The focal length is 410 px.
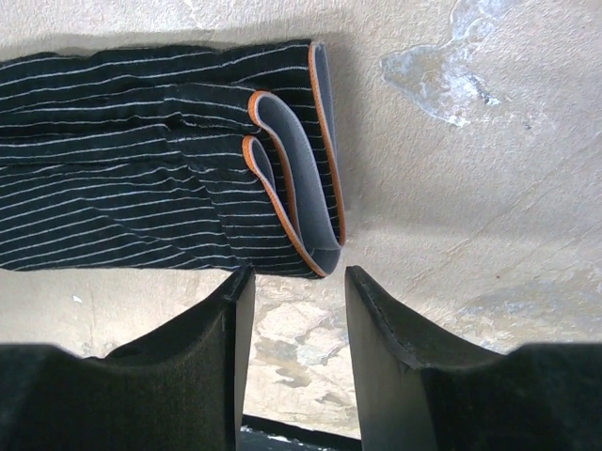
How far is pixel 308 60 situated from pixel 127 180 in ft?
0.270

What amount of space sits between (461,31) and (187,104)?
0.268 feet

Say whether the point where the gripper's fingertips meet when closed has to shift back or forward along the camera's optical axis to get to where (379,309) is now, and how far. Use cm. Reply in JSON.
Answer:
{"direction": "back", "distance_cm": 5.1}

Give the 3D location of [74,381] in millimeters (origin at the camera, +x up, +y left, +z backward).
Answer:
(-15, 21, -38)

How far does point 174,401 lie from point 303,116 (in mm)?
91

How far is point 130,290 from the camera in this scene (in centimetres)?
22.4

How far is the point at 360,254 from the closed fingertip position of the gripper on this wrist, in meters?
0.036

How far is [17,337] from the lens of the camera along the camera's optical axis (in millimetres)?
288

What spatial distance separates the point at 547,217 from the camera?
0.476ft

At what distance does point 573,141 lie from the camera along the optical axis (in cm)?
12.7

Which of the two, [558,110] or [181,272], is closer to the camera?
[558,110]

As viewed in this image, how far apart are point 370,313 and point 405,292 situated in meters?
0.093

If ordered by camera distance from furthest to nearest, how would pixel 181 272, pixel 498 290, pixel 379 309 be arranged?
pixel 181 272
pixel 498 290
pixel 379 309

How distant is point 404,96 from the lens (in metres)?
0.130

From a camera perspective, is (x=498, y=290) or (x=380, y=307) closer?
(x=380, y=307)

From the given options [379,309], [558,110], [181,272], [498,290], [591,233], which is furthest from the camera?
[181,272]

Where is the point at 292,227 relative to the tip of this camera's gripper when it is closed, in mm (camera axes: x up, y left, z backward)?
(17, 2, 16)

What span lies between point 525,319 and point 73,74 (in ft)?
0.667

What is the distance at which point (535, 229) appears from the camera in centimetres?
14.9

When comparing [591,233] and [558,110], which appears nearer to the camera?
[558,110]

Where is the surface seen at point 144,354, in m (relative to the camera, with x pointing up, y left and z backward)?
(-0.022, 0.027, -0.070)

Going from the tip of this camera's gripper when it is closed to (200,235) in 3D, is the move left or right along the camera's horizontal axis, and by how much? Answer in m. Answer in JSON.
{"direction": "left", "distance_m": 0.038}

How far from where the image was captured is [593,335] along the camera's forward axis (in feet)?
0.576

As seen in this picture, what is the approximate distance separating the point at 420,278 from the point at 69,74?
15.5 cm

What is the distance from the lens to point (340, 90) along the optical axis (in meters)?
0.133

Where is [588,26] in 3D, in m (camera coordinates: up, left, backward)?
(0.053, -0.077, -0.108)

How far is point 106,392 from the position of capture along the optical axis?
0.044 m
